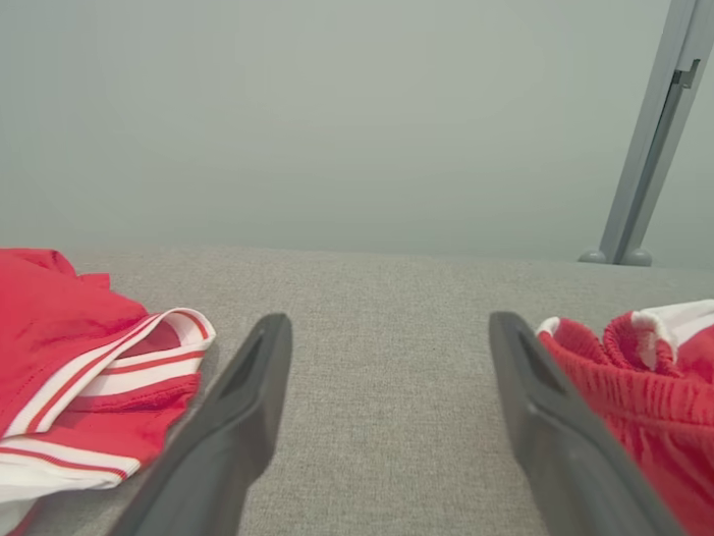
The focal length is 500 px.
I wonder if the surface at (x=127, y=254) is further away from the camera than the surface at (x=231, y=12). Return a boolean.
False

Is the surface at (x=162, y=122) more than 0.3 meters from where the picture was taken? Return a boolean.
True

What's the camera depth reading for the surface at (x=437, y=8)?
0.586 meters

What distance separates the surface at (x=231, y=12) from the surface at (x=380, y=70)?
0.184 meters

